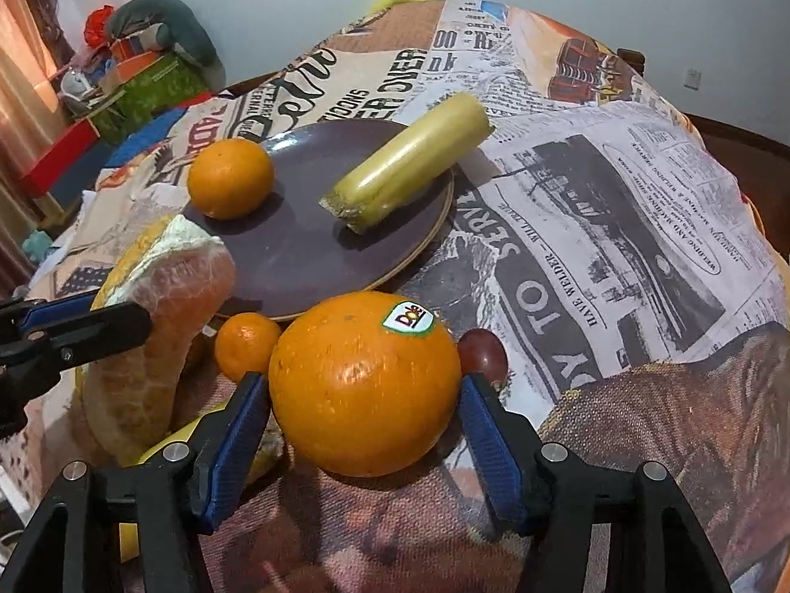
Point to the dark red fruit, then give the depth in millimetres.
[484, 355], 132 mm
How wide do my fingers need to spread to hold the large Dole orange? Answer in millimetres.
61 mm.
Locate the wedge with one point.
[164, 347]
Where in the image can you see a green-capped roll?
Not in frame.
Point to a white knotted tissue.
Not found.
